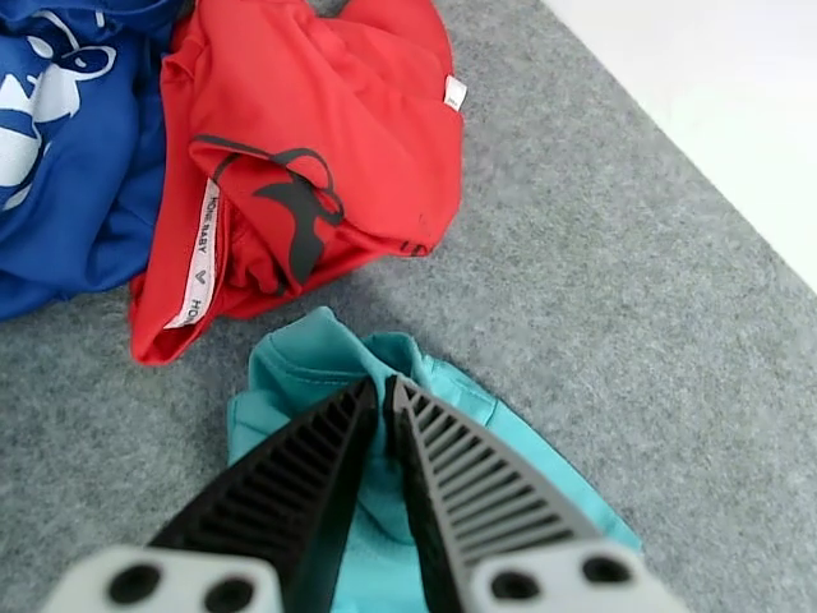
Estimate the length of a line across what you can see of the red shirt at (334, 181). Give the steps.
True size ≈ 12.2 cm
Opposite edges: (165, 181), (460, 181)
Size in the image = 460 − 165 = 295 px
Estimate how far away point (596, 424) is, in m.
0.277
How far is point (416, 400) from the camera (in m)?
0.121
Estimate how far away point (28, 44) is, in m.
0.205
